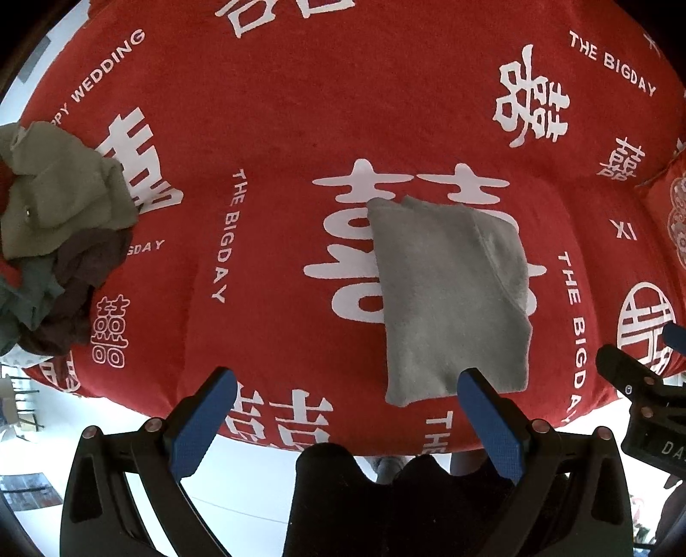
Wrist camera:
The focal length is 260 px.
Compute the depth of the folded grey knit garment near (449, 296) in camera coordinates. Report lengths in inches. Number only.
12.4
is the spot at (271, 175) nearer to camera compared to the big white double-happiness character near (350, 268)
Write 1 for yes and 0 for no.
0
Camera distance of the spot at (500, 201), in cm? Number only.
41.1
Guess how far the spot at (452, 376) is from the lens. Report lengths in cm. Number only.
30.3
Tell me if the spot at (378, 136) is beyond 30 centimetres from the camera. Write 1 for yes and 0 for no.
1
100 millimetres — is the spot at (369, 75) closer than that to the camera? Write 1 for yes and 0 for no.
0
